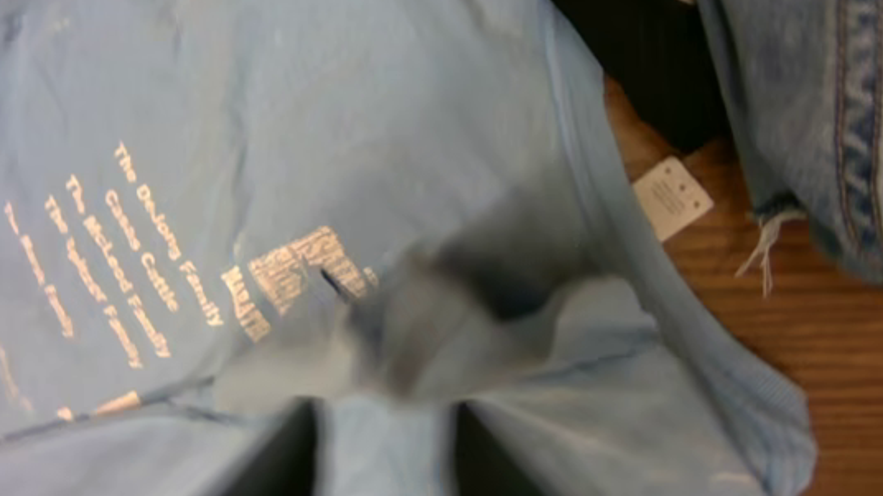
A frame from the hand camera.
Would moving the gripper 5 centimetres in its pointing direction leave it still before the white label at (672, 196)? (Y/N)
Y
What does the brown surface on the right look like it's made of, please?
Wood, with visible grain
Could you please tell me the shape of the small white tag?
Roughly rectangular
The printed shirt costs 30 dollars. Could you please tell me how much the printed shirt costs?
30 dollars
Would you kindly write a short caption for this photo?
A rumpled light blue garment with printed family names lies beside some denim.
In image terms, is the white label at (672, 196) left of the end effector? (Y/N)
N
